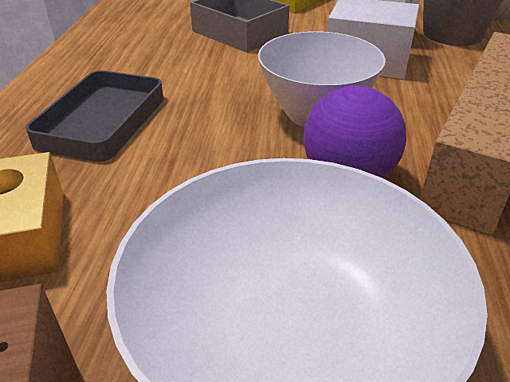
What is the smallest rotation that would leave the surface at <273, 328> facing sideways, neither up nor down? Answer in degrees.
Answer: 90
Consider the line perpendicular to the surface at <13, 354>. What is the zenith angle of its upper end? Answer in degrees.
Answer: 0
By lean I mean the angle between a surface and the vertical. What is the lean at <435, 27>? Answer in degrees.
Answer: 12
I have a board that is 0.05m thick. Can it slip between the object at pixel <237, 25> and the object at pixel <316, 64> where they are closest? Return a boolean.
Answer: True
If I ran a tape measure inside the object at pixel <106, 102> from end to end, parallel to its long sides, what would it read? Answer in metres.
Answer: 0.10
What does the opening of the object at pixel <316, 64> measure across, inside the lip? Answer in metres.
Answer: 0.09
